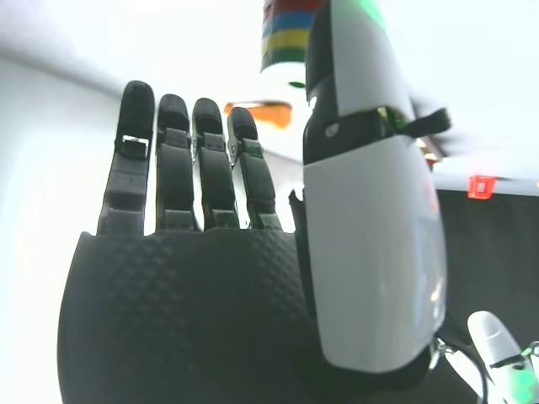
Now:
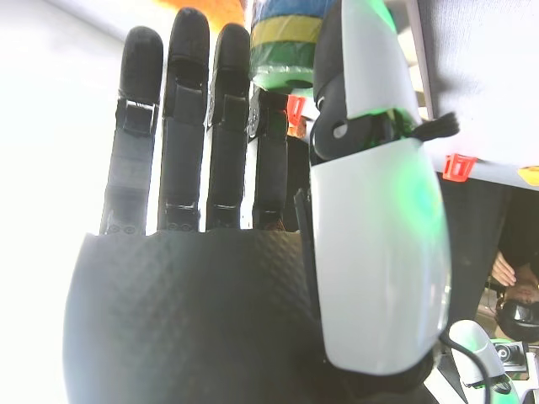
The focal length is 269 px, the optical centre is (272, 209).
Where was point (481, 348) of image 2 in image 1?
[497, 331]
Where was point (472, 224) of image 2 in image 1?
[519, 241]
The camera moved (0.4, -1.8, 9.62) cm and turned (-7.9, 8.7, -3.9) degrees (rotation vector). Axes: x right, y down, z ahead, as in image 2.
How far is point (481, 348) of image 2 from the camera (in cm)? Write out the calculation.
Same point in image 1: (497, 331)
Lens distortion: too large to triangulate
Depth by eye ≈ 22.2 cm
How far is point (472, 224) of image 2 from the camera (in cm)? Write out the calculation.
Same point in image 1: (519, 241)
Lens distortion: too large to triangulate
Depth by eye ≈ 89.6 cm
